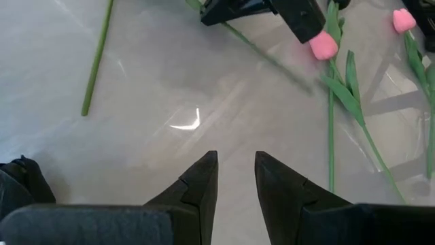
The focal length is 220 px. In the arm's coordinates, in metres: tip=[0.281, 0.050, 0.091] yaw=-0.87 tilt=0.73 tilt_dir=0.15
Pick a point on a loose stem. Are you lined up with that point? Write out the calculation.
Loose stem: at (95, 61)
Where the gripper would land if lowered straight down: (183, 171)
Offset right in the image ≈ -0.080 m
Offset up in the image ≈ 0.088 m
Image right, in the arm's axes = (cos(yaw), sin(yaw)) = (cos(-0.87), sin(-0.87)) = (0.645, -0.764)
Image up, in the arm's axes = (-sin(yaw), cos(yaw)) = (0.764, 0.645)
Move = offset right × image right + offset up × image up = -0.080 × (0.645, -0.764) + 0.088 × (0.764, 0.645) = (0.016, 0.118) m
Goal = tip + move = (0.281, 0.050) + (0.016, 0.118) = (0.297, 0.168) m
Length of the move = √(0.016² + 0.118²) = 0.119 m
Lined up (within 0.02 m)? 0.119 ≥ 0.02, so no
